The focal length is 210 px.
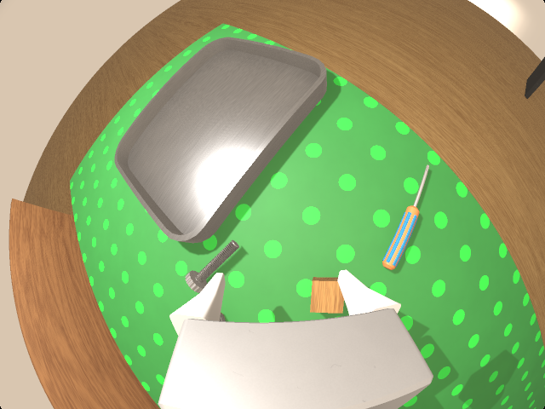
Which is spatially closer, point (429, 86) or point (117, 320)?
point (117, 320)

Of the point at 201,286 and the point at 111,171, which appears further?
the point at 111,171

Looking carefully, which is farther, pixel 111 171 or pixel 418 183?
pixel 111 171

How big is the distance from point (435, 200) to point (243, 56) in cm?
38.5

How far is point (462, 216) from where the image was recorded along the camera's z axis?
7.42 inches

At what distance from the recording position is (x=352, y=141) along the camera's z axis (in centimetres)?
24.3

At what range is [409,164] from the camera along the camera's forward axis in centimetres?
22.0

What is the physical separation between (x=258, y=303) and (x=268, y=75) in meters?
0.33

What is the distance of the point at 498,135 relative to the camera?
77.3cm

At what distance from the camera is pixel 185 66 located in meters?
0.32

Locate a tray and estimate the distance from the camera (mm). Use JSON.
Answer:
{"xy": [215, 131], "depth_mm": 289}

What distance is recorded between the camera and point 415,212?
0.630 feet

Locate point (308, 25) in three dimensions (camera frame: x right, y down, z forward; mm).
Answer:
(304, -1505, 1305)

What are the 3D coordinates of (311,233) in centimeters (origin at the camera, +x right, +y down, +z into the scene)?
(4.3, 3.2, 23.0)

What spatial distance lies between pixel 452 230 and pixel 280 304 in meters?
0.23

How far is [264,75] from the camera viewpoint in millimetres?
297

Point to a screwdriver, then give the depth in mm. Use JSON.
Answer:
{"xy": [404, 232], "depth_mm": 191}

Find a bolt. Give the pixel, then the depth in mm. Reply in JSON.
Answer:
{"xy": [199, 279], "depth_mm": 227}

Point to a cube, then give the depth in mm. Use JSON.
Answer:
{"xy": [326, 296], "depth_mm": 182}

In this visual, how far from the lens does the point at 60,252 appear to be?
358 millimetres

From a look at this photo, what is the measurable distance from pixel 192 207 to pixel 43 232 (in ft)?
1.75
